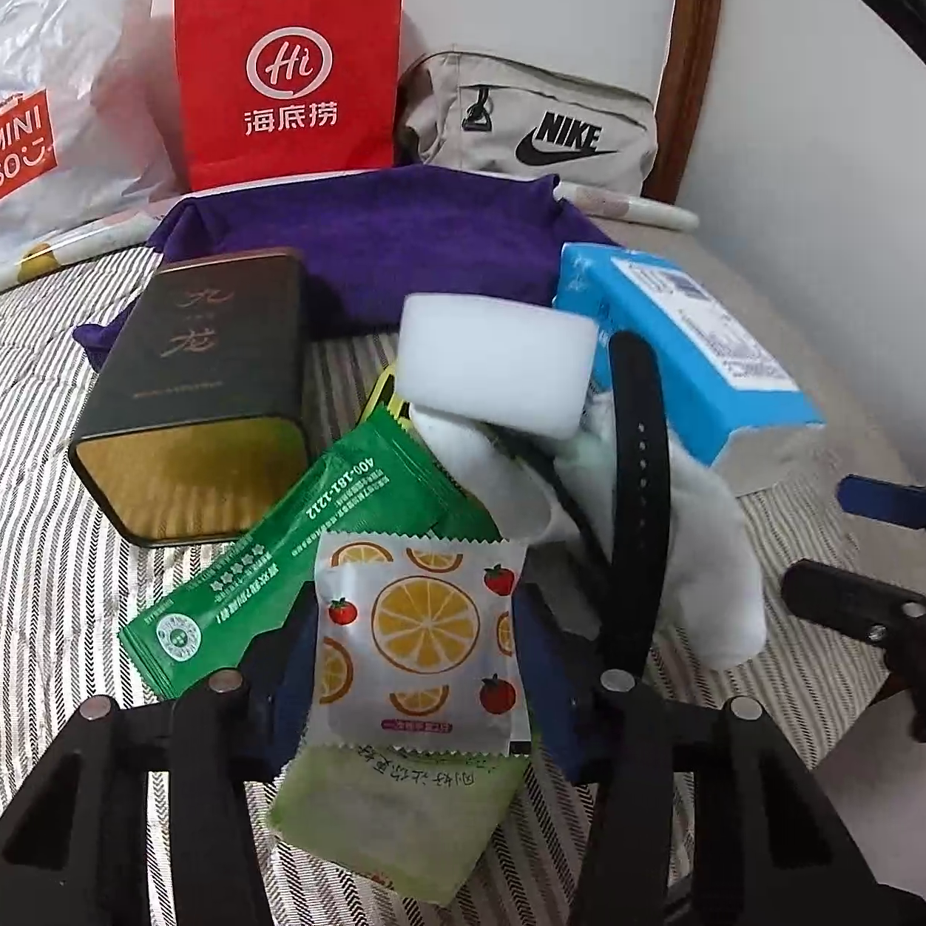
Measure the pale green pack seen at (399,814) to the white sponge seen at (492,365), straight line. Report lengths in cm. A rough figure will do. Tell me briefly. -> About 12 cm, straight-line.
Which is closer: the orange-print sachet, the purple towel? Tell me briefly. -> The orange-print sachet is closer.
What's the z-distance of the pale green pack from the camera? Report lengths in cm. A rough figure will do. Tell me briefly. -> The camera is 9 cm from the pale green pack.
From the camera, how far is the white sponge? Report lengths in cm. A rough figure will do. Tell me briefly. -> 11 cm or so.
